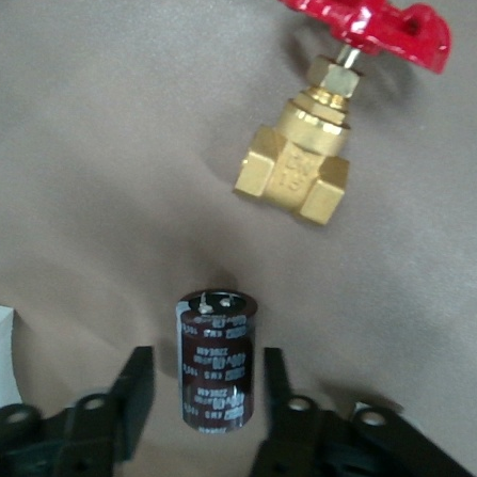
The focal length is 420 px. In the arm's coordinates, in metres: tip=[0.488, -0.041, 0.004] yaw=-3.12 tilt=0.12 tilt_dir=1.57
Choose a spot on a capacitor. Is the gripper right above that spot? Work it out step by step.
Capacitor: at (216, 360)
Spot straight below the gripper: (206, 384)
Error right in the picture ~ 0.004 m
Error up in the picture ~ 0.023 m
Picture right, in the arm's axes = (cos(yaw), sin(yaw)) = (cos(-3.12), sin(-3.12)) = (-1.000, -0.022)
Picture up, in the arm's axes = (-sin(yaw), cos(yaw)) = (0.022, -1.000)
Move = error right * picture right + error up * picture up = 0.004 * (-1.000, -0.022) + 0.023 * (0.022, -1.000) = (-0.003, -0.023) m
Goal = tip + move = (0.488, -0.041) + (-0.003, -0.023) = (0.485, -0.064) m
Distance to move = sqrt((-0.003)**2 + (-0.023)**2) = 0.023 m
Lined up (within 0.02 m)? 0.023 >= 0.02, so no
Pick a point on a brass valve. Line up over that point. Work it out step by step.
Brass valve: at (299, 170)
Spot straight below the gripper: (206, 384)
Error right in the picture ~ 0.034 m
Error up in the picture ~ 0.085 m
Picture right, in the arm's axes = (cos(yaw), sin(yaw)) = (cos(-3.12), sin(-3.12)) = (-1.000, -0.022)
Picture up, in the arm's axes = (-sin(yaw), cos(yaw)) = (0.022, -1.000)
Move = error right * picture right + error up * picture up = 0.034 * (-1.000, -0.022) + 0.085 * (0.022, -1.000) = (-0.032, -0.086) m
Goal = tip + move = (0.488, -0.041) + (-0.032, -0.086) = (0.456, -0.127) m
Distance to move = sqrt((-0.032)**2 + (-0.086)**2) = 0.092 m
Lined up before the move (within 0.02 m)? 0.092 >= 0.02, so no
